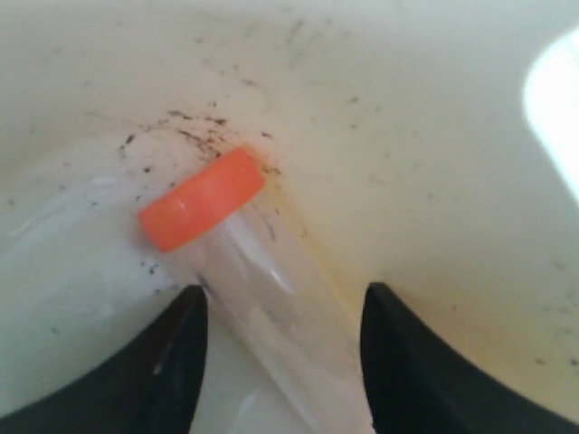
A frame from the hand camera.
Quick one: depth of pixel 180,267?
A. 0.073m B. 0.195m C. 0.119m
C
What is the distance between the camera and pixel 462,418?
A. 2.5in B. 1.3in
A
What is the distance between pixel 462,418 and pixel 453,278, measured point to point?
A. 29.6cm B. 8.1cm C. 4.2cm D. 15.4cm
C
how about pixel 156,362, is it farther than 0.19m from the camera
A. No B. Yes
A
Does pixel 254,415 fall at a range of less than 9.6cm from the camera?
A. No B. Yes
A
